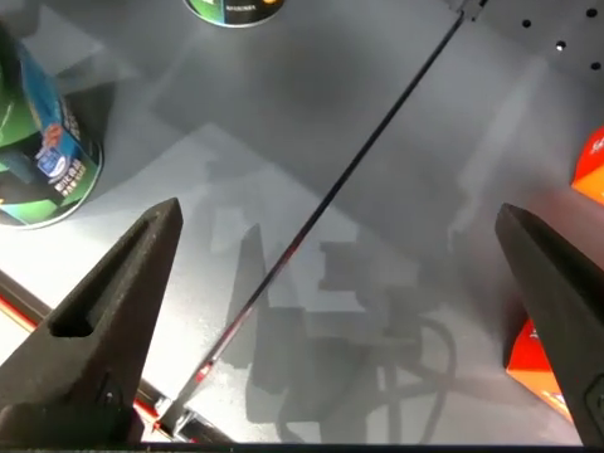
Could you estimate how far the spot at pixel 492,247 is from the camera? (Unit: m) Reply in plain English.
The range from the camera to the spot at pixel 492,247 is 0.214 m.

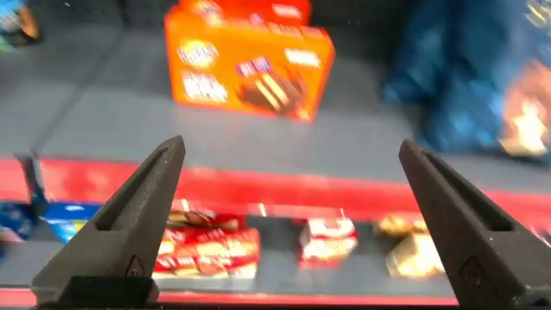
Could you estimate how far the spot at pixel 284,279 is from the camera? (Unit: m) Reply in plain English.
The range from the camera to the spot at pixel 284,279 is 0.596 m.

